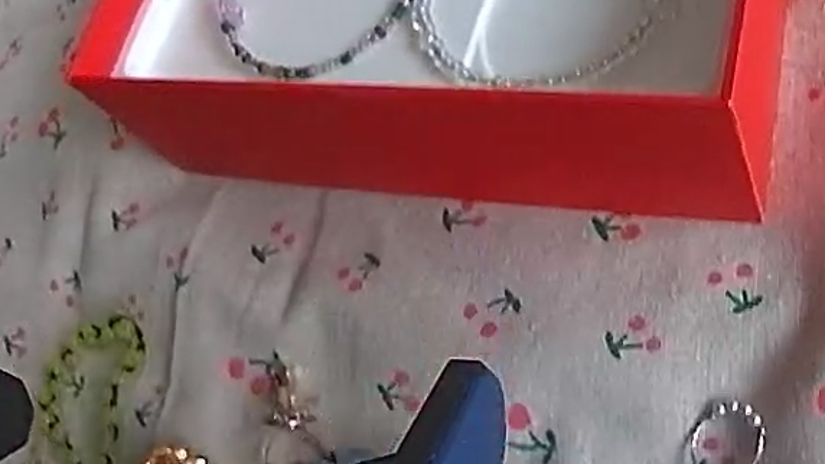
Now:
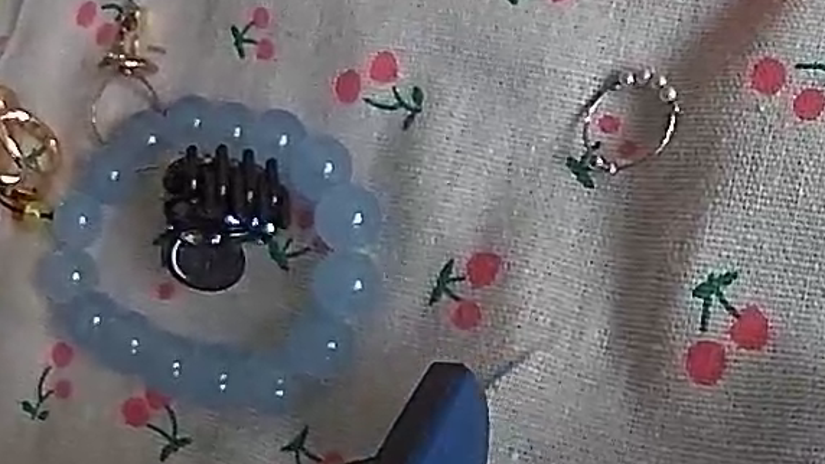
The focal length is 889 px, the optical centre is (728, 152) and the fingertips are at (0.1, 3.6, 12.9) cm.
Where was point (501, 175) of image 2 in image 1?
out of view
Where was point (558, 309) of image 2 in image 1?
out of view
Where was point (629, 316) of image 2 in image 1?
out of view
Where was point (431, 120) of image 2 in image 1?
[566, 456]
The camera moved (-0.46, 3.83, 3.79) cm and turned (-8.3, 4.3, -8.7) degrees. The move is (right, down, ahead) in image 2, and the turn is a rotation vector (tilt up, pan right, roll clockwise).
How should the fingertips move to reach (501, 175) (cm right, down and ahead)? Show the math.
In image 1: out of view, so can't triangulate
Depth by eye ≈ 14.5 cm
Right of the camera = (x - centre x) × depth / focal length = (501 - 728) × 14.5 / 889 = -3.7 cm
Down from the camera = (y - centre y) × depth / focal length = (175 - 152) × 14.5 / 889 = 0.4 cm
From the fingertips = (right, down, depth) - fingertips = (-3.7, 0.4, 14.5) - (0.1, 3.6, 12.9) = (-3.8, -3.2, 1.6) cm
Would the fingertips close on that exact spot? no
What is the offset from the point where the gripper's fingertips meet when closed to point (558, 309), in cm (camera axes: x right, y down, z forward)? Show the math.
In image 1: out of view, so can't triangulate
Depth by eye ≈ 13.7 cm
Right of the camera = (x - centre x) × depth / focal length = (558 - 728) × 13.7 / 889 = -2.6 cm
Down from the camera = (y - centre y) × depth / focal length = (309 - 152) × 13.7 / 889 = 2.4 cm
From the fingertips = (right, down, depth) - fingertips = (-2.6, 2.4, 13.7) - (0.1, 3.6, 12.9) = (-2.7, -1.2, 0.8) cm
Would the fingertips close on that exact spot? maybe
